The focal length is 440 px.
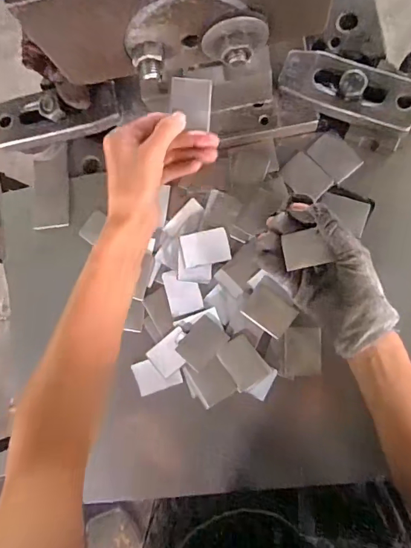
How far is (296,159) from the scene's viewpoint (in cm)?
45.3

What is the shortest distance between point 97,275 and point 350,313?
21.1cm

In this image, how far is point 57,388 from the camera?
316mm

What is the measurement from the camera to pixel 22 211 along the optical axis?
496mm

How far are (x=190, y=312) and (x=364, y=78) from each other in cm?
27.7

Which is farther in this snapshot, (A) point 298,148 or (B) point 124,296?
(A) point 298,148

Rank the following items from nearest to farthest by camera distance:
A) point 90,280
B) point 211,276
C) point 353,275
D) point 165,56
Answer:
point 165,56 → point 90,280 → point 353,275 → point 211,276

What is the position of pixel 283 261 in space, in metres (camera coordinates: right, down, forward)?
(0.075, -0.012, 0.417)

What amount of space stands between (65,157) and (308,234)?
0.283 meters

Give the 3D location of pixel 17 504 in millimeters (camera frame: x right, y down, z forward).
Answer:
(-121, 149, 281)

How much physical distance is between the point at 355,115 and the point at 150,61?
23.7 cm

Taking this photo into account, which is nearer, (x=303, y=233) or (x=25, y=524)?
(x=25, y=524)

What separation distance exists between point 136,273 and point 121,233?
0.037 m

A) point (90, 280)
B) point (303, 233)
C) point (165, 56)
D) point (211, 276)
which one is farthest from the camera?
point (211, 276)

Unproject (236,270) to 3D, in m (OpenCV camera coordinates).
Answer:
(0.032, -0.003, 0.445)

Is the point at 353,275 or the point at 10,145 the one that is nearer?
the point at 353,275

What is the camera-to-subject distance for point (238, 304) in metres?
0.441

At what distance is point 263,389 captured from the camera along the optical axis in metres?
0.432

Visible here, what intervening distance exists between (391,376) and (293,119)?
0.860 ft

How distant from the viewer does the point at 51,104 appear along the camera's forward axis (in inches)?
17.36

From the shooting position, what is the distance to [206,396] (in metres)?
0.439

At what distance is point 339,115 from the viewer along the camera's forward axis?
0.422 metres

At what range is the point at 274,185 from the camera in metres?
0.448
